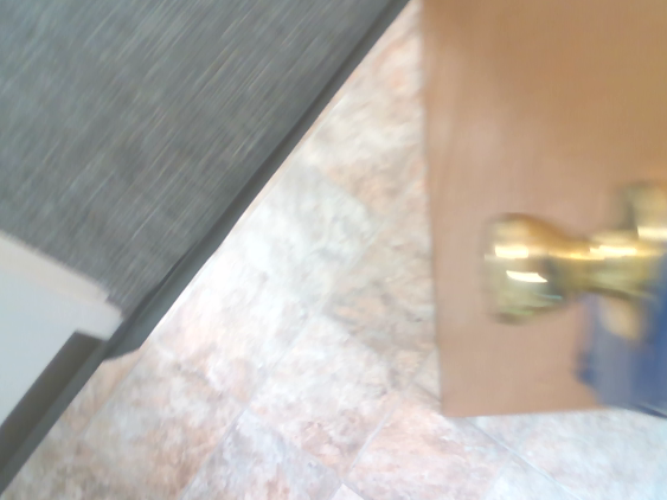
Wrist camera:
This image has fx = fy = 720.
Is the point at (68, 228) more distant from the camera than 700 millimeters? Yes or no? Yes.
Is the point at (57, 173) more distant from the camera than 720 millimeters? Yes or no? Yes.
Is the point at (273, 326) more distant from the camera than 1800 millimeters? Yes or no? No.
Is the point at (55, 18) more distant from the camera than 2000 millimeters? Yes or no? No.
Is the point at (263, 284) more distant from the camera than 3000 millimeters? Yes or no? No.
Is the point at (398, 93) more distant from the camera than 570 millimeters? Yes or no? Yes.
